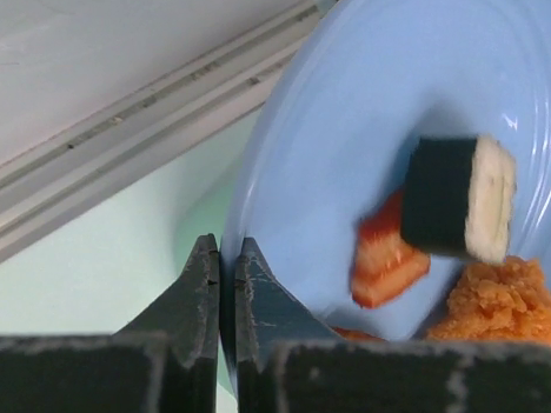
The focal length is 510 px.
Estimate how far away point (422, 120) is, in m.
0.18
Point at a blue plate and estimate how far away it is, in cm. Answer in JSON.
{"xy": [463, 46], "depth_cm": 17.6}
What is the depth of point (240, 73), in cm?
56.1
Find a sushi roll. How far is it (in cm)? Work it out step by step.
Position in the image: (459, 187)
Edges: (452, 254), (465, 138)
Apparent span = √((465 - 452)² + (254 - 138)²) = 117 px
True span ≈ 4.2 cm
Depth = focal length · true span / apparent span = 510 · 4.2 / 117 = 18.3 cm
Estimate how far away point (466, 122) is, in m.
0.20
